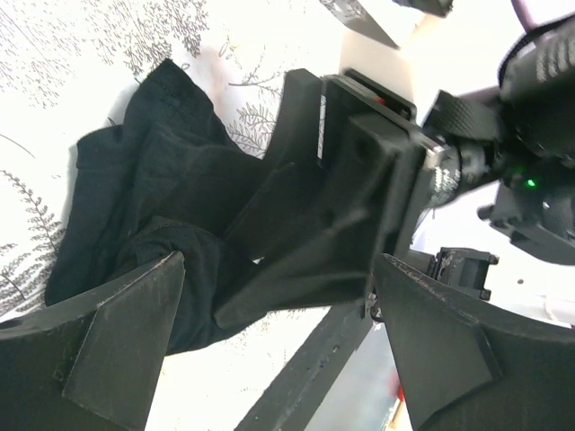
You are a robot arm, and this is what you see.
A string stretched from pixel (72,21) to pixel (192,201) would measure 82 mm.
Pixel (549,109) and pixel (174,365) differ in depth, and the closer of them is pixel (549,109).
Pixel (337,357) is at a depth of 437 mm.
